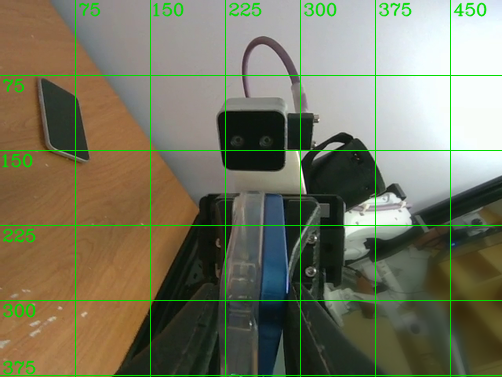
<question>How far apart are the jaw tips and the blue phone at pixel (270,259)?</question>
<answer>approx 1.5 centimetres</answer>
